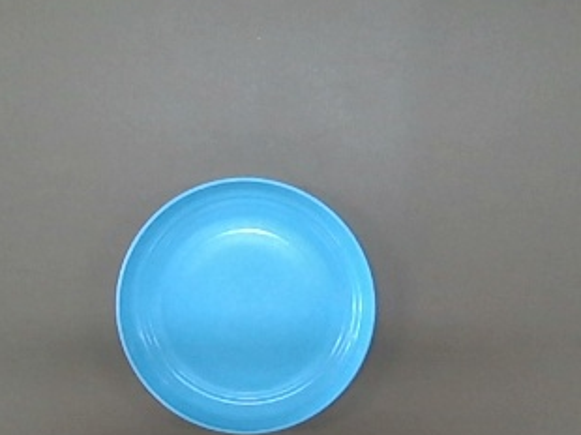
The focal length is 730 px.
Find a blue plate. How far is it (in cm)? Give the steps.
Position in the image: (244, 280)
Opposite edges: (117, 306), (373, 306)
Size in the image = 373 − 117 = 256 px
True size ≈ 19.5 cm
Distance = focal length × true size / size in the image = 730 × 19.5 / 256 = 55.6 cm
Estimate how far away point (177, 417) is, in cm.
58.6
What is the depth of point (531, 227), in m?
0.564
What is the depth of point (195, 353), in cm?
57.2
